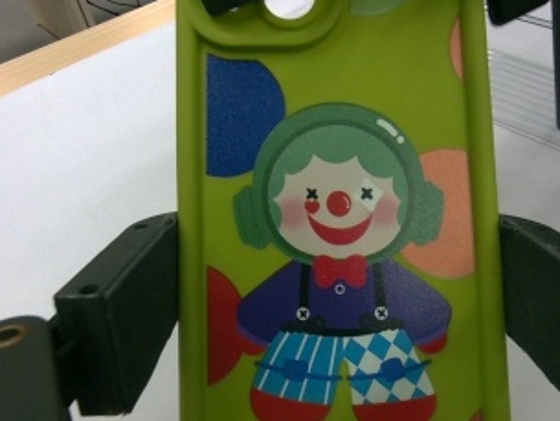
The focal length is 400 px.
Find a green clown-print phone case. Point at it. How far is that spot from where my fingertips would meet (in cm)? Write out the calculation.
Where the fingertips would meet: at (335, 234), depth ≈ 11.4 cm
Green clown-print phone case: at (342, 313), depth ≈ 9.1 cm
Ahead = object depth - fingertip depth = 9.1 - 11.4 = -2.3 cm
Right of the fingertips ≈ 0.0 cm
Down from the fingertips ≈ 1.7 cm
Distance = √(ahead² + right² + down²) = √((-2.3)² + 0.0² + 1.7²) = 2.9 cm
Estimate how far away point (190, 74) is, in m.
0.093
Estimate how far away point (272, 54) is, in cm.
9.3
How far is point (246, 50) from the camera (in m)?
0.092
